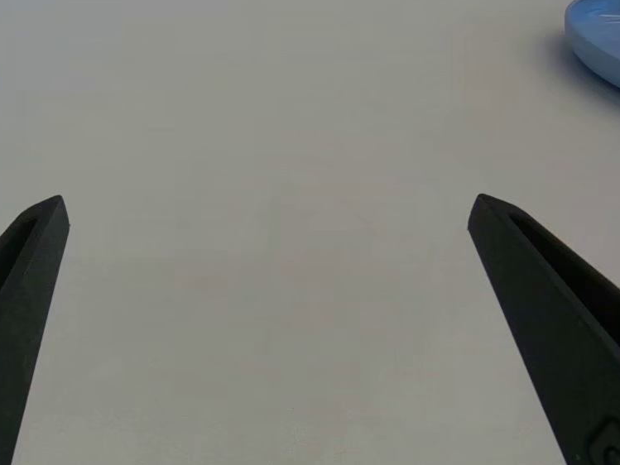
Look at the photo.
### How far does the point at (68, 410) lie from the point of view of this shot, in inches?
About 7.0 inches.

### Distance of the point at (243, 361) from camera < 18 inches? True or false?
True.

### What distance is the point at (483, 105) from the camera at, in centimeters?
Its depth is about 38.2 centimeters.

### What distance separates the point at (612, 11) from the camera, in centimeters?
I'd estimate 48.8 centimeters.

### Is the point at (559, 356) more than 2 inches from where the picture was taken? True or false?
True.

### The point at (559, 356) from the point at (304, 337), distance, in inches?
Somewhere around 5.2 inches.

